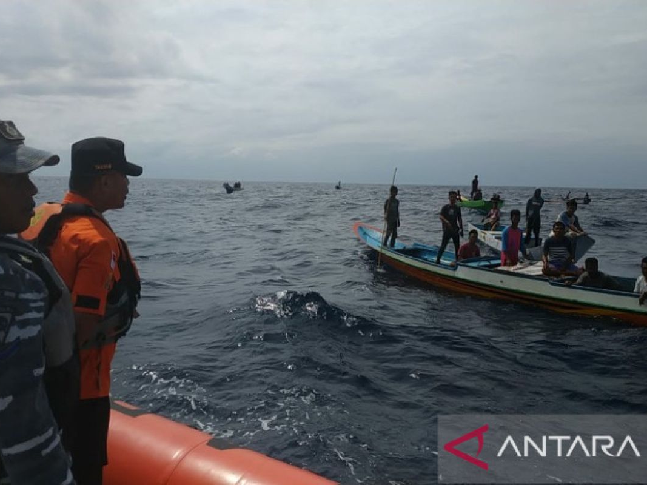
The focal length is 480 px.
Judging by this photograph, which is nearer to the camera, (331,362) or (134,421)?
(134,421)

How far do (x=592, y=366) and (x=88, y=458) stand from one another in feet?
26.0

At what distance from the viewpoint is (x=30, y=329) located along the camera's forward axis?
1.42m

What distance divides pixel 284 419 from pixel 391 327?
169 inches

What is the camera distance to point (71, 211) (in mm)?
2364

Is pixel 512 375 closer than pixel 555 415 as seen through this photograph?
No

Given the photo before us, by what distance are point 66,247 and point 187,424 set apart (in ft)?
14.3

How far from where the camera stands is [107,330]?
2.39 metres

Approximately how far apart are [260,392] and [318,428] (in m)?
1.28

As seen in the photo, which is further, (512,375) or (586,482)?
(512,375)

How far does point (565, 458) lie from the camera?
17.7 feet

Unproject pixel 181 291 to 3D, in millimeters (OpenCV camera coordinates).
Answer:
(-3923, 1349, 13154)

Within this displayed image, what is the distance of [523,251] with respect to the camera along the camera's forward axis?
12540 millimetres

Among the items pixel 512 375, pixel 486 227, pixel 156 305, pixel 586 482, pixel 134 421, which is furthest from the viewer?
pixel 486 227

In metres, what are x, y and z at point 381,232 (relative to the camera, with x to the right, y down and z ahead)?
(2.38, -0.41, 19.83)

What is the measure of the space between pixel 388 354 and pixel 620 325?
16.0 feet

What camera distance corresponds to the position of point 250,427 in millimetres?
5932

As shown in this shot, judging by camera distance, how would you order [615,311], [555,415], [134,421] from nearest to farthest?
[134,421], [555,415], [615,311]

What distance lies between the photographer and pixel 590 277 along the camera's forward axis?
1014cm

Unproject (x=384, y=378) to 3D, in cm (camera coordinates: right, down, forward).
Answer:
(94, 211, 744)

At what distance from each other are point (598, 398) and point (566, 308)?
12.8ft

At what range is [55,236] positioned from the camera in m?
2.29

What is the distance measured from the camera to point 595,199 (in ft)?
253
